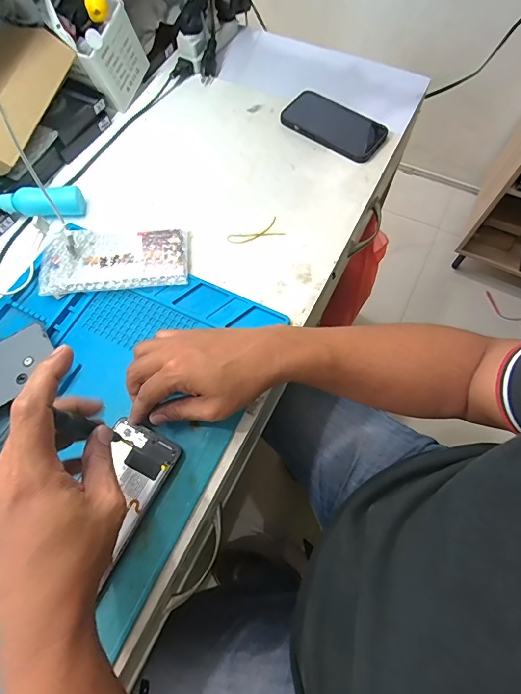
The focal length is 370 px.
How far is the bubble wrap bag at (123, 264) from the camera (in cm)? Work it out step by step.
Edges: (41, 263), (189, 263)
Actual span across the line of sight ≈ 18.0 cm
Apparent span = 189 - 41 = 148 px
Depth = focal length * actual span / apparent span = 370 * 18.0 / 148 = 45.0 cm
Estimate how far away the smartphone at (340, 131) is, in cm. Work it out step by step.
Edges: (289, 104), (378, 148)
Actual span across the line of sight ≈ 14.8 cm
Apparent span = sqrt((378 - 289)^2 + (148 - 104)^2) = 99 px
Depth = focal length * actual span / apparent span = 370 * 14.8 / 99 = 55.3 cm
